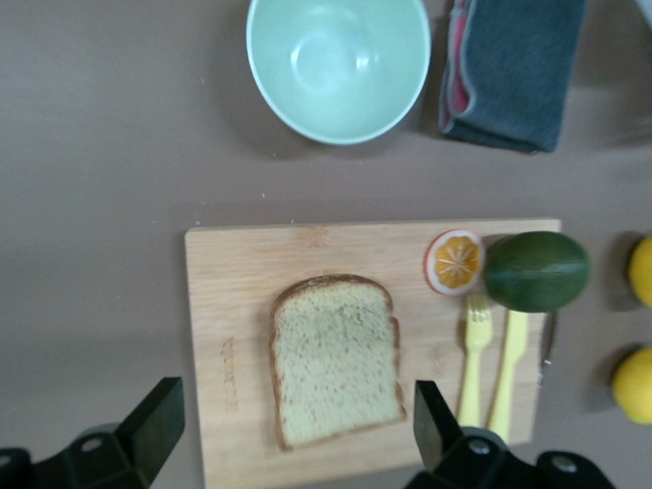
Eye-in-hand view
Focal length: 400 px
the cutting board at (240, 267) horizontal side vs hand - left
gripper line to the cutting board, vertical (wrist cam) - up: 26mm
fingers to the cutting board forward along the gripper's axis - 148mm
